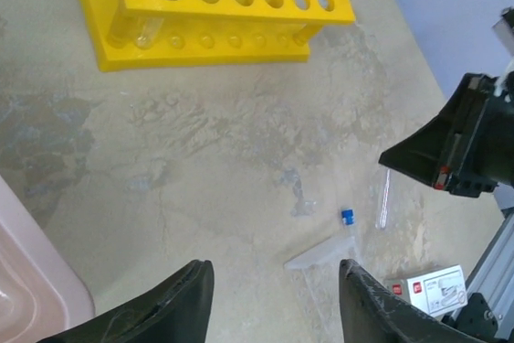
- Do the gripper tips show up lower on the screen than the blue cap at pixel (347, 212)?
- Yes.
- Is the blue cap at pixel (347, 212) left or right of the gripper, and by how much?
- Looks like 68mm right.
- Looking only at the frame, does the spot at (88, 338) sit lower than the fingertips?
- Yes.
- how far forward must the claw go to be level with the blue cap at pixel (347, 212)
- Around 218mm to go.
